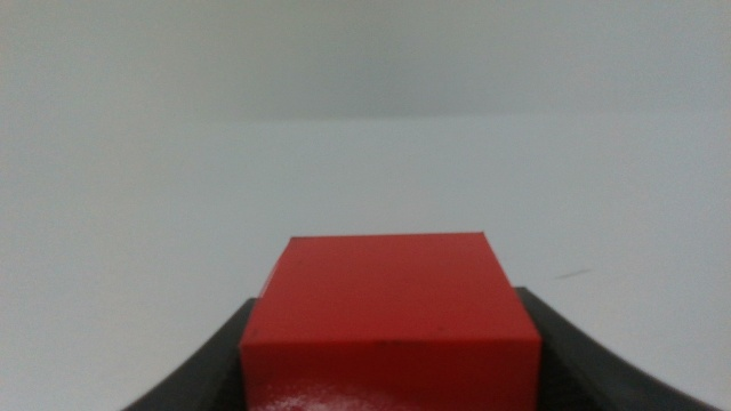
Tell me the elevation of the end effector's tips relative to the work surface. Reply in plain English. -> The drop is 3.8 in.
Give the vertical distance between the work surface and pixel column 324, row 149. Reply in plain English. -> Its height is 0.0 in.
